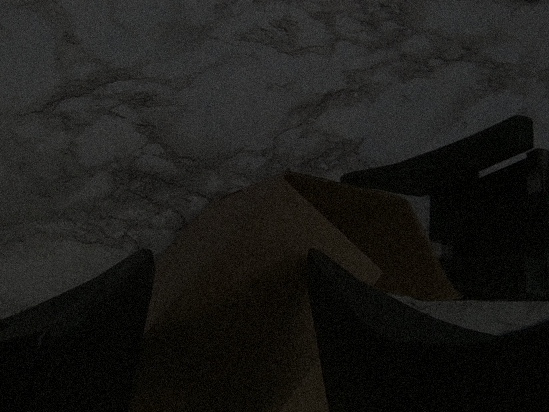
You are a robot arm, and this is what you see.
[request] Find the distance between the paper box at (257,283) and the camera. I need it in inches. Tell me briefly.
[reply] Approximately 5.8 inches.
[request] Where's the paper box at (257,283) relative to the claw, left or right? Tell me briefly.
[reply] That's right.
